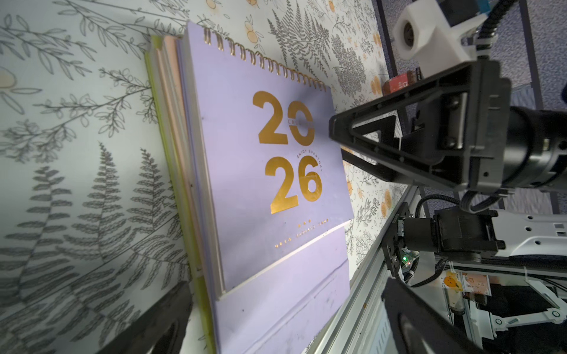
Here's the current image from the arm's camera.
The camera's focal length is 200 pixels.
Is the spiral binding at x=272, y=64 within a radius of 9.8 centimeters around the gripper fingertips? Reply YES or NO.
NO.

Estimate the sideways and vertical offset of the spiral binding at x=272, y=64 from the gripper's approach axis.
Left: 1.0 centimeters / up: 9.0 centimeters.

